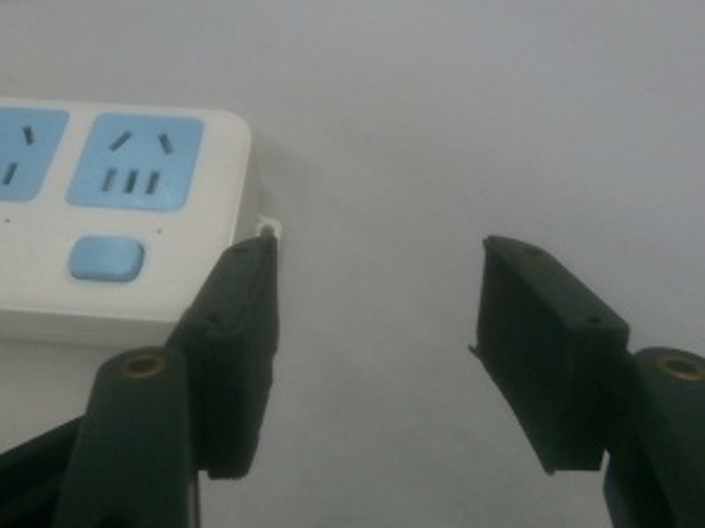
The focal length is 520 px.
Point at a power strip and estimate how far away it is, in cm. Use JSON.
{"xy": [37, 220], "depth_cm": 14.2}
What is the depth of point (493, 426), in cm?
14.8
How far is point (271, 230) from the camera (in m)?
0.170
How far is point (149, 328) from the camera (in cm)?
13.5
